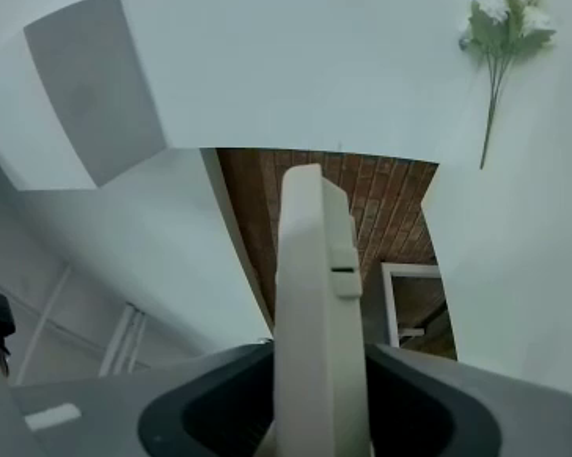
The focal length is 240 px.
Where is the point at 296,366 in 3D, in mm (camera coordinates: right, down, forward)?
(2, 47, 73)

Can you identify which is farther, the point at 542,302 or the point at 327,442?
the point at 542,302

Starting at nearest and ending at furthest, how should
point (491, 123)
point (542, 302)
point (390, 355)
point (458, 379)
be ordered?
point (458, 379), point (390, 355), point (542, 302), point (491, 123)

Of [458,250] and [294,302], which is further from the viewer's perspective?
[458,250]

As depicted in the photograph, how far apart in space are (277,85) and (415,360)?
0.43 metres

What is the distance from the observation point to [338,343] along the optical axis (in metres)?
0.07

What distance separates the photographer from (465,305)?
35.5cm

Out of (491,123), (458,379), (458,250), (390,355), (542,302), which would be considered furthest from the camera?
(458,250)

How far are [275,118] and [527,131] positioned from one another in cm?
40.8

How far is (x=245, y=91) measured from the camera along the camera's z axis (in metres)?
0.40

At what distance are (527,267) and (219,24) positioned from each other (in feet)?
1.92

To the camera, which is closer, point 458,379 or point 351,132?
point 458,379

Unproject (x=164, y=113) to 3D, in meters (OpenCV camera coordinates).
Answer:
(-0.255, -0.232, 0.448)

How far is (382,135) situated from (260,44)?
0.890ft

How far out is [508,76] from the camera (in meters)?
0.22

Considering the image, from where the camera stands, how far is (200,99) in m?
0.42

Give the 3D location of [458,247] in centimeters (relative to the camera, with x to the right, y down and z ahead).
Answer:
(33.6, 3.7, 39.0)

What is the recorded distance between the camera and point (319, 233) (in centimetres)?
9.2

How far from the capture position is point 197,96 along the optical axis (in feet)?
1.36

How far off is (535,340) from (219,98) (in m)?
0.63

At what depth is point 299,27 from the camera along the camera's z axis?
12.03 inches

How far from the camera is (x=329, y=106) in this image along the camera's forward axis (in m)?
0.39

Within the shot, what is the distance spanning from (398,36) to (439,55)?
75 millimetres
